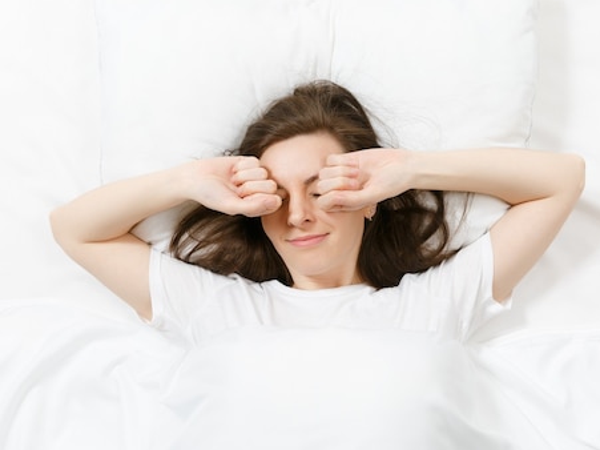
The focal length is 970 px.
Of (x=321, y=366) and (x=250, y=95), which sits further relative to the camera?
(x=250, y=95)

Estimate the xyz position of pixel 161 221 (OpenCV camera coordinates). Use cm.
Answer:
(-22, -1, 154)

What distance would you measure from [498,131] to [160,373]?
0.65m

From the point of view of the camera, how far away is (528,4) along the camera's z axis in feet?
5.14

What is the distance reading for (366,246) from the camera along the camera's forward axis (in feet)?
5.07

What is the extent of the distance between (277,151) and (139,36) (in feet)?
1.06

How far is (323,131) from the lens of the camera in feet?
4.85

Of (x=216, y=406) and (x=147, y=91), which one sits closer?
(x=216, y=406)

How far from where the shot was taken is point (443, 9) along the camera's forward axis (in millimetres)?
1566

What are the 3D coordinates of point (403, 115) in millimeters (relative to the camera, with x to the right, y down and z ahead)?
(166, -176, 1546)

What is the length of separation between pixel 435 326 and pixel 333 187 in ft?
0.85

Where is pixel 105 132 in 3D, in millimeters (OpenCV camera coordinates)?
(-314, -150, 1579)

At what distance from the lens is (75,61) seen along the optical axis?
1689 millimetres

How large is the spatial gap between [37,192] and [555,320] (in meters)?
0.86

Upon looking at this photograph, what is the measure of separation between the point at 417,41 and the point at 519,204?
0.31 m

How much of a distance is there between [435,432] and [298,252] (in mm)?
351

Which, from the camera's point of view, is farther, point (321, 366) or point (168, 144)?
point (168, 144)

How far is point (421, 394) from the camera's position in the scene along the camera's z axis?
125cm

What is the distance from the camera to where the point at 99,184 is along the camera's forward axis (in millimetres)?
1614

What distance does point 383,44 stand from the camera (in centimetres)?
156

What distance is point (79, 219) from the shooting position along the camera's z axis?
4.91 ft
